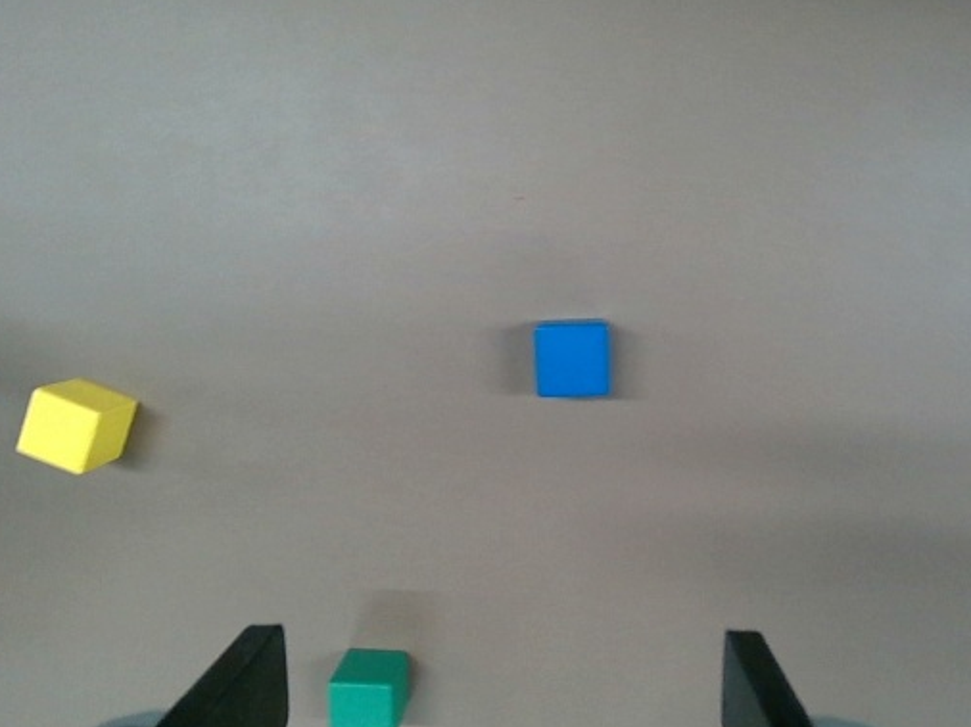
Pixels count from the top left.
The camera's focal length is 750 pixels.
To place a cup beside the royal blue matte cube at (570, 348) on the side away from the yellow cube at (77, 422), should it go left or right of the royal blue matte cube at (570, 348) in the image?
a: left
b: right
Answer: b
If you numbered the yellow cube at (77, 422) and the royal blue matte cube at (570, 348) from right to left, which would get number 1: the royal blue matte cube at (570, 348) or the yellow cube at (77, 422)?
a: the yellow cube
b: the royal blue matte cube
Answer: b
